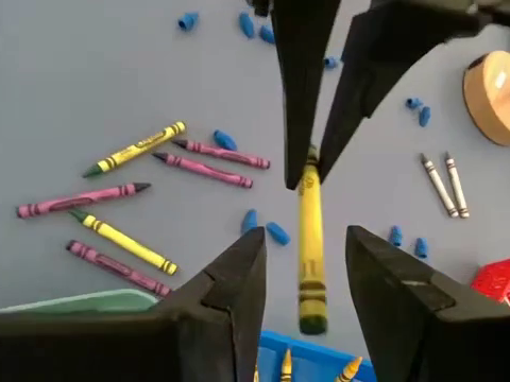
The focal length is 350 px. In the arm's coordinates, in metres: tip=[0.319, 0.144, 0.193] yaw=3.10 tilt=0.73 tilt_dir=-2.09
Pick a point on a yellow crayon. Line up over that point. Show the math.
Yellow crayon: pixel (308, 249)
Going straight down, the gripper lands at: (307, 247)
Gap right in the picture ≈ 0.000 m
Gap up in the picture ≈ -0.001 m
Picture right, in the arm's axes = (cos(yaw), sin(yaw)) = (cos(3.10), sin(3.10)) = (-0.999, 0.042)
Picture up, in the arm's axes = (-sin(yaw), cos(yaw)) = (-0.042, -0.999)
Move = gap right × picture right + gap up × picture up = 0.000 × (-0.999, 0.042) + (-0.001) × (-0.042, -0.999) = (0.000, 0.001) m
New position = tip + move = (0.319, 0.144) + (0.000, 0.001) = (0.319, 0.145) m
Length of the move = √(0.000² + 0.001²) = 0.001 m
Lined up before the move (within 0.02 m)? 0.001 < 0.02, so yes
